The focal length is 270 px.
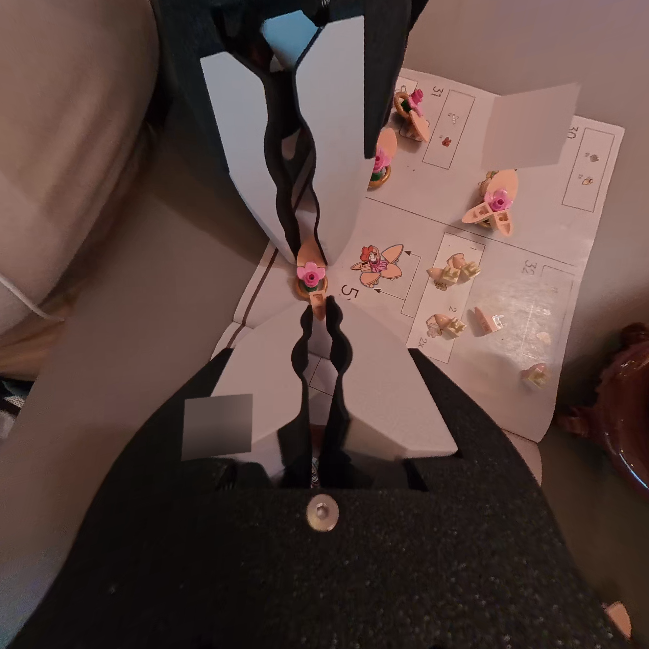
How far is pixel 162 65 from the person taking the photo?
0.583ft

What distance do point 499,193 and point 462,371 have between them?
0.10 m

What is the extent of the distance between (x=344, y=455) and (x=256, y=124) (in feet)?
0.53

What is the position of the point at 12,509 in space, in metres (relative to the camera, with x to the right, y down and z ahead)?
(-0.168, 0.100, 0.147)

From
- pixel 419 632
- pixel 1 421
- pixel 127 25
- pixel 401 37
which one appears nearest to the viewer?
pixel 419 632

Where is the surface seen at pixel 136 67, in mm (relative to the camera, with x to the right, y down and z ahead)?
(-93, -127, 135)

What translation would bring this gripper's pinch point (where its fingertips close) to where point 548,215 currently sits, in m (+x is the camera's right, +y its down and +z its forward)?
(0.134, -0.054, 0.018)

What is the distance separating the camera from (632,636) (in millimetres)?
125

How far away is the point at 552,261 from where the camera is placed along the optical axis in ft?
0.51

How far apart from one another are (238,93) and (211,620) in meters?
0.15

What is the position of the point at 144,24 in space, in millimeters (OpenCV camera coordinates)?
(-91, -151, 137)

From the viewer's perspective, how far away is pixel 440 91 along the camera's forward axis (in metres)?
0.18

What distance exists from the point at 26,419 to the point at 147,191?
0.15m

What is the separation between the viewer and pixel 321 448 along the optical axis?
144 mm

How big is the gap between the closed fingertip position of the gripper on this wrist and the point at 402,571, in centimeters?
11.3

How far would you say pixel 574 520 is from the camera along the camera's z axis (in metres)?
0.13

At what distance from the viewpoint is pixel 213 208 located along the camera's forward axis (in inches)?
6.78

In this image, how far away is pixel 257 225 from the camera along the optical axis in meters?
0.17

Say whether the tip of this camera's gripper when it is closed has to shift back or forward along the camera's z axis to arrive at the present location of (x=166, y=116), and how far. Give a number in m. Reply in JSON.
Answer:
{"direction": "forward", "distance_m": 0.044}

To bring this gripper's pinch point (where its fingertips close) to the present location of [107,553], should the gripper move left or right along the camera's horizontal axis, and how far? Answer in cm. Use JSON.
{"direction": "left", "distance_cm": 3.6}

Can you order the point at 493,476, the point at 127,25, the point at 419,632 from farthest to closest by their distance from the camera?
the point at 127,25 > the point at 493,476 > the point at 419,632

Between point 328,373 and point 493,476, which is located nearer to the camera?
point 493,476

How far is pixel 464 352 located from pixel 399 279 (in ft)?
0.18

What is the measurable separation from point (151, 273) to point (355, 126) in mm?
140

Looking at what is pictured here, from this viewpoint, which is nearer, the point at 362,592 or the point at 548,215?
the point at 362,592

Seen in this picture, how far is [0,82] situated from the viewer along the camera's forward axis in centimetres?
9.3

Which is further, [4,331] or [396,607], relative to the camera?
[4,331]
